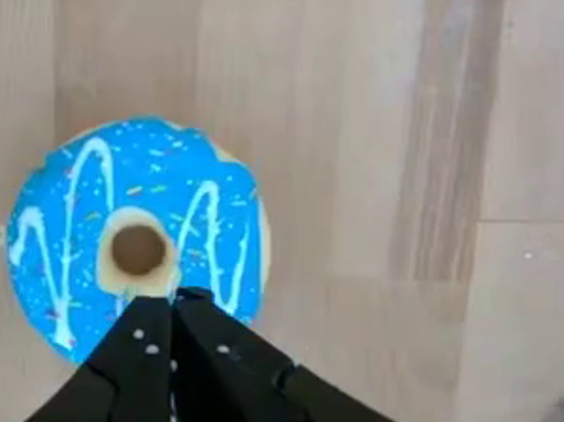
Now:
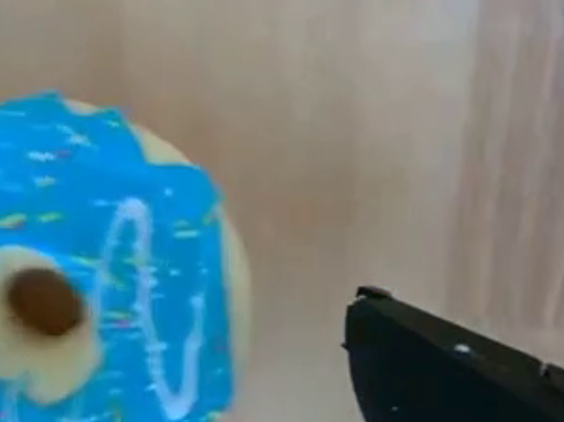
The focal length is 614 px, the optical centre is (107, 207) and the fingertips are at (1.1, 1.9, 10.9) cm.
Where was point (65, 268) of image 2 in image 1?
[162, 222]
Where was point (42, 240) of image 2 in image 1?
[152, 203]
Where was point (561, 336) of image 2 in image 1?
[460, 286]
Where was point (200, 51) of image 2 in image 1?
[244, 97]
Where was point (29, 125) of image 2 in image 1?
[147, 133]
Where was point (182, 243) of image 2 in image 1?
[236, 209]
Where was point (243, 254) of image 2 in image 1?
[267, 222]
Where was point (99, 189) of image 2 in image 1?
[189, 174]
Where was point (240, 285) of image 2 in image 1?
[266, 239]
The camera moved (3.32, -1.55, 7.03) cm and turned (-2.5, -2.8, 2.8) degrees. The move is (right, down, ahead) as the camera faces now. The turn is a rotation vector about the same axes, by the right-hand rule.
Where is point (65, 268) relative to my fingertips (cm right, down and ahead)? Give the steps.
Same point in image 1: (162, 222)
Lens distortion: small
Without the rotation = (162, 222) rotated by (2.5, 2.8, -2.8) degrees = (192, 192)
Shift in x = 192 - 65 = 127 px
Pixels from centre = 192 - 107 = 85 px
Depth = (focal length · move right - pixels from centre · move ahead) / shift = (614 · 3.32 - 85 · 7.03) / 127 = (2038.48 - 597.55) / 127 = 1440.93 / 127 = 11.3 cm
Right of the camera = (x - centre x) · depth / focal length = (65 - 107) · 11.3 / 614 = -0.8 cm
Down from the camera = (y - centre y) · depth / focal length = (268 - 207) · 11.3 / 614 = 1.1 cm
Offset = (right, down, depth) - fingertips = (-0.8, 1.1, 11.3) - (1.1, 1.9, 10.9) = (-1.9, -0.8, 0.4) cm
Between the fingers? maybe
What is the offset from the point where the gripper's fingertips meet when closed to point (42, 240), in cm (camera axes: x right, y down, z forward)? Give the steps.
Same point in image 1: (152, 203)
Lens distortion: small
Without the rotation = (152, 203) rotated by (2.5, 2.8, -2.8) degrees = (181, 173)
Shift in x = 181 - 42 = 139 px
Pixels from centre = 181 - 107 = 74 px
Depth = (focal length · move right - pixels from centre · move ahead) / shift = (614 · 3.32 - 74 · 7.03) / 139 = (2038.48 - 520.22) / 139 = 1518.26 / 139 = 10.9 cm
Right of the camera = (x - centre x) · depth / focal length = (42 - 107) · 10.9 / 614 = -1.2 cm
Down from the camera = (y - centre y) · depth / focal length = (240 - 207) · 10.9 / 614 = 0.6 cm
Offset = (right, down, depth) - fingertips = (-1.2, 0.6, 10.9) - (1.1, 1.9, 10.9) = (-2.3, -1.3, 0.0) cm
Between the fingers? maybe
